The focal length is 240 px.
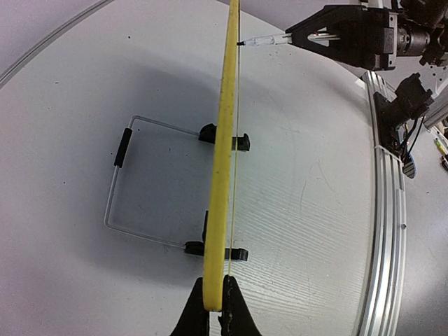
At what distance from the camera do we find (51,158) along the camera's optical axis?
0.882 ft

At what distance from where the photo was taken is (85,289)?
214 mm

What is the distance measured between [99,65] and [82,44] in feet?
0.286

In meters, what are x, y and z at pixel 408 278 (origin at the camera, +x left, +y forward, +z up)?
(-0.362, 0.315, -0.218)

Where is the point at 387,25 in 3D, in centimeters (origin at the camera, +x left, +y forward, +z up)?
(-16.5, 16.4, 13.5)

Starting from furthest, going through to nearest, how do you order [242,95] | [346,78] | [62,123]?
[346,78]
[242,95]
[62,123]

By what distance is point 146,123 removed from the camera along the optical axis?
0.332 metres

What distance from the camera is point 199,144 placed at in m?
0.340

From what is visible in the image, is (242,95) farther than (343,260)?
Yes

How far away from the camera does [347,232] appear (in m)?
0.338

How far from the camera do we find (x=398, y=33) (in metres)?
0.190

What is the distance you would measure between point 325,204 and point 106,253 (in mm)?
322

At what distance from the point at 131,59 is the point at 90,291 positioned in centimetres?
37.4

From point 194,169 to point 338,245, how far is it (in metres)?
0.249

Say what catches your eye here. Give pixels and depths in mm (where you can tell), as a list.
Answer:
- marker (269, 41): 200 mm
- wire stand (122, 148)

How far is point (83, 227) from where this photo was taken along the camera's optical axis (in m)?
0.245

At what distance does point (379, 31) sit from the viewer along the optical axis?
0.172 metres

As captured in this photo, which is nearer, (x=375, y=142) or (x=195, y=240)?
(x=195, y=240)
